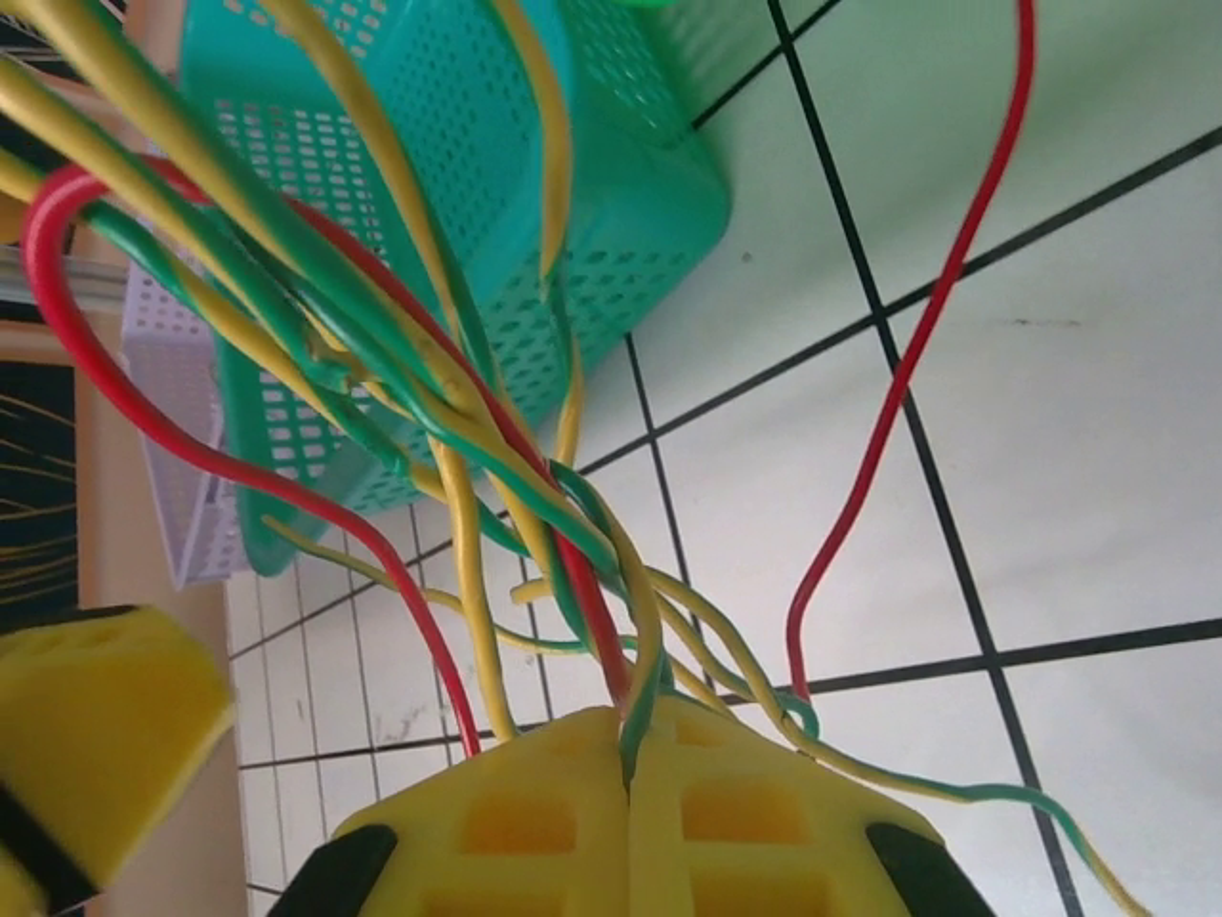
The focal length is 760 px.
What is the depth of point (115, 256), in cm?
80.0
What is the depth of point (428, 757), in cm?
42.0
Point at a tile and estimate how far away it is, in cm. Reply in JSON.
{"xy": [1066, 371], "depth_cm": 18.3}
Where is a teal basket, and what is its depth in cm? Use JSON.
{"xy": [652, 199], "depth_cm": 21.6}
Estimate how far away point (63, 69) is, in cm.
58.1
